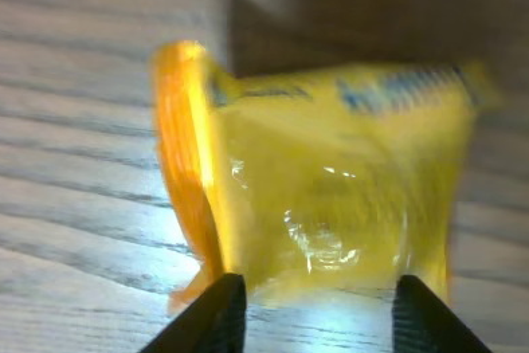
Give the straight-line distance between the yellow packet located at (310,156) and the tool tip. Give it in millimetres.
Looks like 34 mm.
